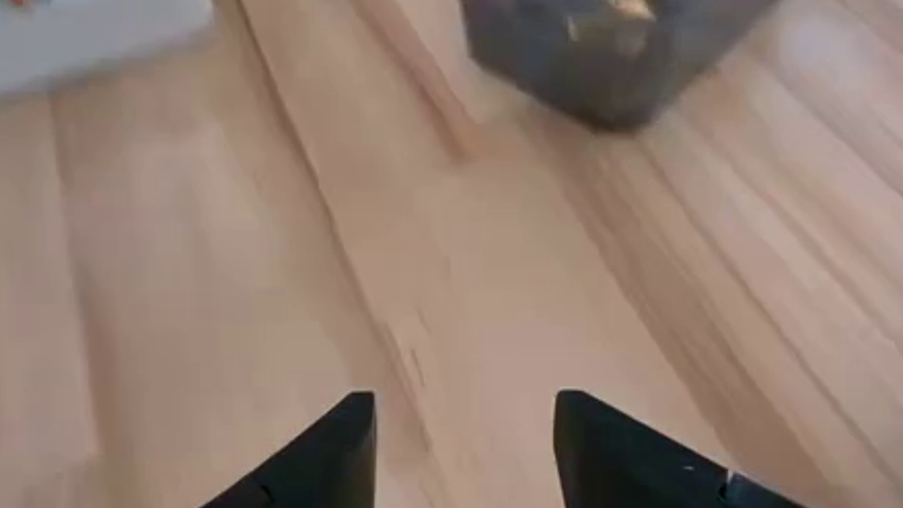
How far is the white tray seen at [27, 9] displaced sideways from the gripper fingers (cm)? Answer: It comes to 23 cm to the left.
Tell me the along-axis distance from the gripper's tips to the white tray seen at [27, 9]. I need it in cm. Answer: The white tray seen at [27, 9]: 32 cm.
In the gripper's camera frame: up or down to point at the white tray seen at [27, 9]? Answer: Move up in the image.
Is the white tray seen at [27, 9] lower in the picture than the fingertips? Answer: No.
